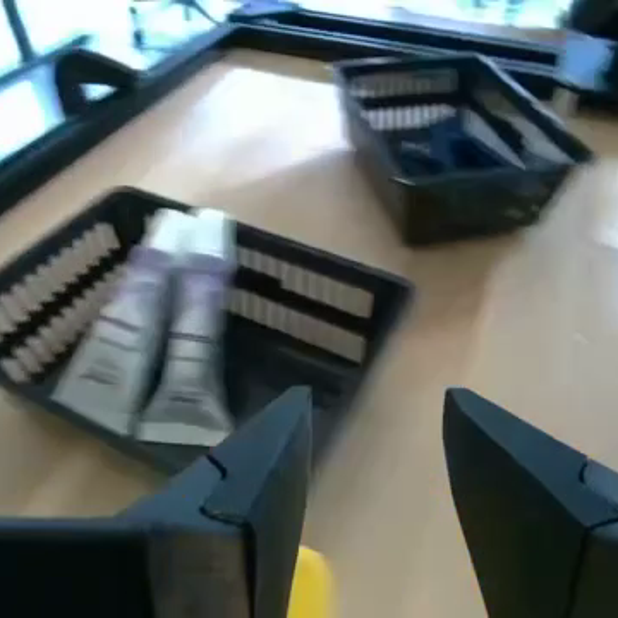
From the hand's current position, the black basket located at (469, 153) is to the right.
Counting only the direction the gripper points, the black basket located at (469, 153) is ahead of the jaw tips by 28.5 cm.
